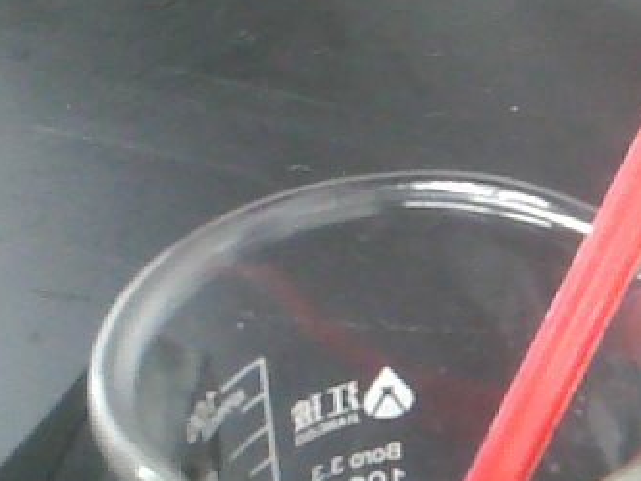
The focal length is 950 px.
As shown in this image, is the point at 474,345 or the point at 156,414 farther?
the point at 474,345

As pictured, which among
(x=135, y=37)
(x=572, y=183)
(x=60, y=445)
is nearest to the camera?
(x=60, y=445)

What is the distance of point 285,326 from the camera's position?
4.74 inches

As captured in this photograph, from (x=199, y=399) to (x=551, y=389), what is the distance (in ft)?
0.126

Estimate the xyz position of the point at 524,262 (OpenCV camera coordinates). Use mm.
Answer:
(27, 3, 125)

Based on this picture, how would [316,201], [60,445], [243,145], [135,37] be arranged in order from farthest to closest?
1. [135,37]
2. [243,145]
3. [316,201]
4. [60,445]

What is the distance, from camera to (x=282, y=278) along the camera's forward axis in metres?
0.119

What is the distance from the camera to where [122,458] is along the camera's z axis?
85 millimetres

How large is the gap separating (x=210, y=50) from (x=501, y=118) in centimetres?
16.1

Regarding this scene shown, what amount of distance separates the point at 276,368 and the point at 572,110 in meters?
0.304

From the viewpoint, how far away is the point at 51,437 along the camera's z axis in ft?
0.308

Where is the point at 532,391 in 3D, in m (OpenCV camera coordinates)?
(0.023, 0.017, 0.106)

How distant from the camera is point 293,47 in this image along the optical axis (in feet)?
1.545

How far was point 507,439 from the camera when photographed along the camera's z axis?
0.356 feet

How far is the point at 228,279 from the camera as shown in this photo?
113 mm

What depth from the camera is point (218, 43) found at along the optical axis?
0.485m

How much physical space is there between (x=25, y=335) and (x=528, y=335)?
0.804ft

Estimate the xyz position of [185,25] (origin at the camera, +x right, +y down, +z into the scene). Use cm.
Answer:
(-7.1, -11.3, 50.5)

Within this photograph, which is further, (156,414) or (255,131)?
(255,131)

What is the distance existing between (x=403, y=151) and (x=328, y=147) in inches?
1.28

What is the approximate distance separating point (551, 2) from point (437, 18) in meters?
0.059

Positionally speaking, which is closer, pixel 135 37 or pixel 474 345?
pixel 474 345

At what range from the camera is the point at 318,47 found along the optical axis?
468 millimetres
